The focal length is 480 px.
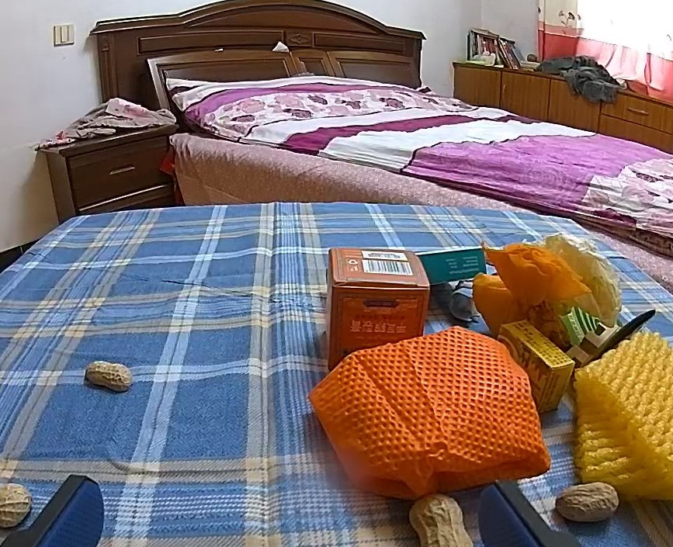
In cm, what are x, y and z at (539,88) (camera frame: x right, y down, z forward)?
(142.4, -132.8, 296.1)

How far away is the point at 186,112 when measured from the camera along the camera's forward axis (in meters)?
1.77

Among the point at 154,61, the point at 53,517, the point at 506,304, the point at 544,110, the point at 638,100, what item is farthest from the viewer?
the point at 544,110

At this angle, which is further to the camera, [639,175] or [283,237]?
[639,175]

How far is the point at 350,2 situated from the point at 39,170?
195.1 cm

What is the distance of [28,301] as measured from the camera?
29.1 cm

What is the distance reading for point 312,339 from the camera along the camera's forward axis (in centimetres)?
25.6

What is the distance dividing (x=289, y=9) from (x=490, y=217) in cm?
220.5

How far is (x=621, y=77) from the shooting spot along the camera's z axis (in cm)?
278.1

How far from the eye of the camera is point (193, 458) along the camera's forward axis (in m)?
0.17

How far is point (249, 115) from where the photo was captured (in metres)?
1.70

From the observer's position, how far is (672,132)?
2357 mm

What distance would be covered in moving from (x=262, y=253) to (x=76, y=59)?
1.82 m

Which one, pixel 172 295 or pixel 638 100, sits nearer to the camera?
pixel 172 295

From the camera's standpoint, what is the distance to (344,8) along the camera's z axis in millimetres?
2426

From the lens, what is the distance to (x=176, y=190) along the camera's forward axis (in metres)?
1.73

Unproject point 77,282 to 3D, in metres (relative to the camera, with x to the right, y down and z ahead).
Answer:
(-0.192, 0.002, 0.319)

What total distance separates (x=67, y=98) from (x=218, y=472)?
1973mm

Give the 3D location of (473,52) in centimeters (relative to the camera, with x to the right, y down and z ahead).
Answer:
(109.9, -178.4, 341.4)

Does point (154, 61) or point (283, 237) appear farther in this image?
point (154, 61)

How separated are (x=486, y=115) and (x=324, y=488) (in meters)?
2.36

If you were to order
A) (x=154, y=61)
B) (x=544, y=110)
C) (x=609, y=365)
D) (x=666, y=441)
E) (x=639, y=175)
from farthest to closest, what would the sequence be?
(x=544, y=110) > (x=154, y=61) > (x=639, y=175) > (x=609, y=365) > (x=666, y=441)

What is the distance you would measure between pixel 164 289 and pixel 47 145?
1.59 meters
